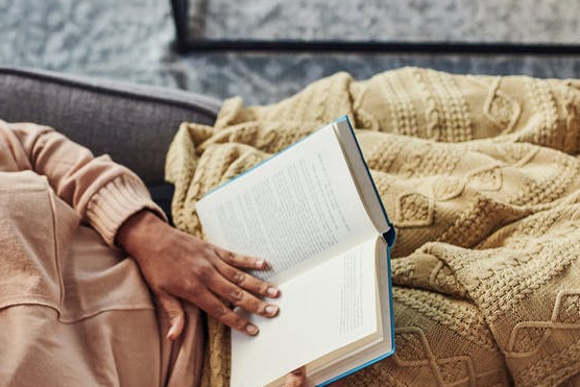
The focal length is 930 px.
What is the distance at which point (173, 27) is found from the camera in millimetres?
2088

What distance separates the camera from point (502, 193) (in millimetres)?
1324

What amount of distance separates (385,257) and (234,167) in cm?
32

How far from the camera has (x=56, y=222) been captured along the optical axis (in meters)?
1.25

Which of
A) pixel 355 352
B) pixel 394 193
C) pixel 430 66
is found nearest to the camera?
pixel 355 352

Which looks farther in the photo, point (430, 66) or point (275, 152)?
point (430, 66)

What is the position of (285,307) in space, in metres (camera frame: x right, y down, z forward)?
(-0.01, 0.15, 1.17)

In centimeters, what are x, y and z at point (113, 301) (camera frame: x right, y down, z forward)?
(-24, 15, 124)

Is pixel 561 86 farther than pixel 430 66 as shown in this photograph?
No

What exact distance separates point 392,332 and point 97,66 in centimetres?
121

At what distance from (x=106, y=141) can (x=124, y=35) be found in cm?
64

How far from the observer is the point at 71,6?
2.09 meters

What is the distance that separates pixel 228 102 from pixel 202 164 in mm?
171

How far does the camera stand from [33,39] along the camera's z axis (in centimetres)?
205

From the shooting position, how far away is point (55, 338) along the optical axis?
115 centimetres

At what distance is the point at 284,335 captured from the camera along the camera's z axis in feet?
3.76

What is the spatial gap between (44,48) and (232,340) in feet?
3.53

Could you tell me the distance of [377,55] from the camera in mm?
2077

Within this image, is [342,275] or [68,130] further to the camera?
[68,130]

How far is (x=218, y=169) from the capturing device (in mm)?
1343

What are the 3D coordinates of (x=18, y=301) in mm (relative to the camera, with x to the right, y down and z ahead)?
(-344, 137, 1147)

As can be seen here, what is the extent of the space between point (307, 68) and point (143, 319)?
37.4 inches

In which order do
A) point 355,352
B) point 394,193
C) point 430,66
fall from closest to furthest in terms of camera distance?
1. point 355,352
2. point 394,193
3. point 430,66
